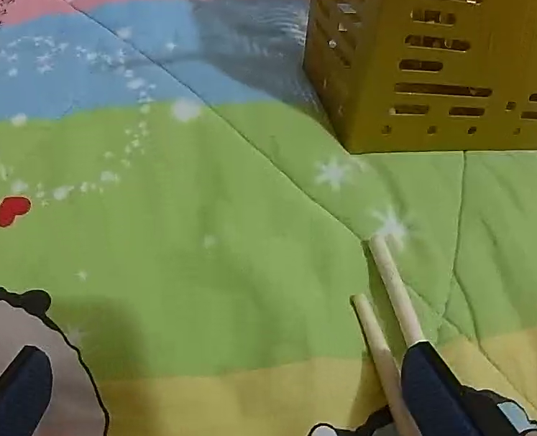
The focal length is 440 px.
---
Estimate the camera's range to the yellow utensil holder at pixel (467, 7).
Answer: Approx. 0.139 m.
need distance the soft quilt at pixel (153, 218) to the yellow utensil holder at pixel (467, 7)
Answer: Approx. 0.138 m.
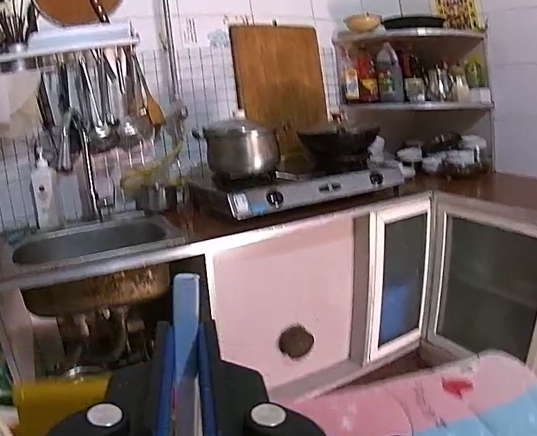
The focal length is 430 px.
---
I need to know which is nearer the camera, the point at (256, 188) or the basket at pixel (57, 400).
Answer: The basket at pixel (57, 400).
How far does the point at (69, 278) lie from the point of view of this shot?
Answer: Approx. 0.940 m.
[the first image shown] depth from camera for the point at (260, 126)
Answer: Approx. 0.182 m.
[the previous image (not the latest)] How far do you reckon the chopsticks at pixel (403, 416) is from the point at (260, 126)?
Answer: Approx. 0.124 m.
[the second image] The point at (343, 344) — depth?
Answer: Approx. 1.554 m.
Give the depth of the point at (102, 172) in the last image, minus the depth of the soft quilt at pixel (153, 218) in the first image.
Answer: 1.300 m.
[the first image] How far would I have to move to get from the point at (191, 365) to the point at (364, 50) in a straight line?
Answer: Approx. 0.123 m.
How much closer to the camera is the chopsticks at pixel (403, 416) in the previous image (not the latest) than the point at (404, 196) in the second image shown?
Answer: 1.384 m.
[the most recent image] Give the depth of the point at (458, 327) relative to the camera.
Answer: Approx. 1.538 m.
